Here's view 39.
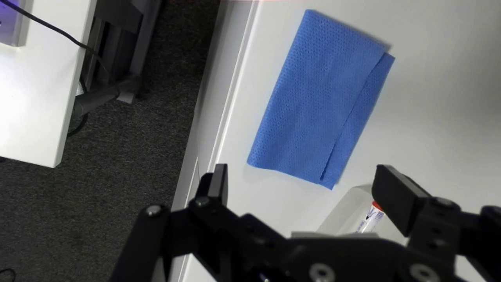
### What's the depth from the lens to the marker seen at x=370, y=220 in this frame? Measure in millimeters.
In camera coordinates, the marker seen at x=370, y=220 has a depth of 427 mm.

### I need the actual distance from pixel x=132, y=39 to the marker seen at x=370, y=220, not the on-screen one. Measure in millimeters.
The distance separating pixel x=132, y=39 and the marker seen at x=370, y=220 is roughly 1020 mm.

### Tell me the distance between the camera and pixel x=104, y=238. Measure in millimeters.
The camera is separated from pixel x=104, y=238 by 1341 mm.

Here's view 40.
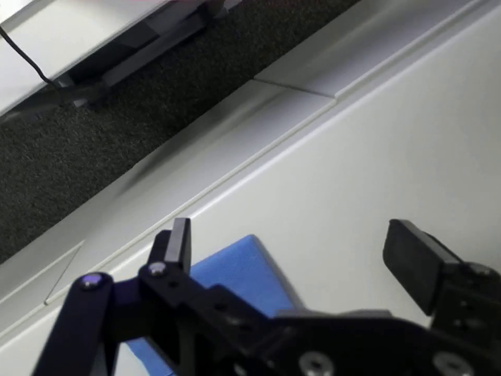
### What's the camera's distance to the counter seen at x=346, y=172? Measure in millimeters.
The distance from the camera to the counter seen at x=346, y=172 comes out to 383 mm.

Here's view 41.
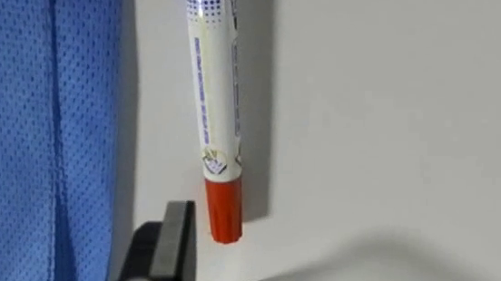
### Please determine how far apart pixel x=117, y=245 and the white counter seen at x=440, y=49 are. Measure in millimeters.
A straight line from pixel x=117, y=245 to the white counter seen at x=440, y=49 would be 177 mm long.

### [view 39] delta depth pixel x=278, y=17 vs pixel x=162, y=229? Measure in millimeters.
Pixel x=278, y=17 is farther from the camera than pixel x=162, y=229 by 222 mm.

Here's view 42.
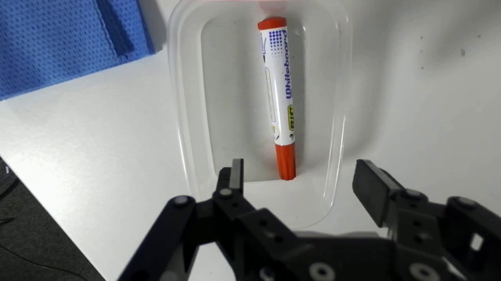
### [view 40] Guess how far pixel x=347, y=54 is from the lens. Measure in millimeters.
From the lens, pixel x=347, y=54 is about 547 mm away.

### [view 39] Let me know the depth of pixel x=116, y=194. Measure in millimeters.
Pixel x=116, y=194 appears at a camera distance of 1290 mm.

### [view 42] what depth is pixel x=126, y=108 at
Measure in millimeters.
Measured from the camera, pixel x=126, y=108 is 236 mm away.

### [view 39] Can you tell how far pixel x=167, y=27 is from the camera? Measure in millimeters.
Pixel x=167, y=27 is at a depth of 1134 mm.

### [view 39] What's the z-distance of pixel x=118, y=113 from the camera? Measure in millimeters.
The picture puts pixel x=118, y=113 at a depth of 1193 mm.

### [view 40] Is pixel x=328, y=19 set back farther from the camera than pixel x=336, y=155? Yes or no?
Yes

